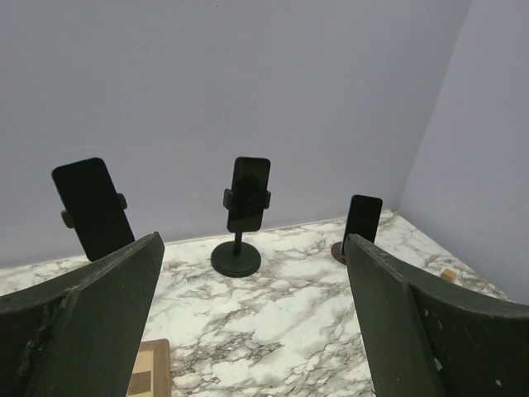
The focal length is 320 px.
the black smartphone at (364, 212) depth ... 72.3cm
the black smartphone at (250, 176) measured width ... 6.6cm
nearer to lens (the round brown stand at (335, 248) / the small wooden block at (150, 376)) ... the small wooden block
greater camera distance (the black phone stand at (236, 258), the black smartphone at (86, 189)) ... the black phone stand
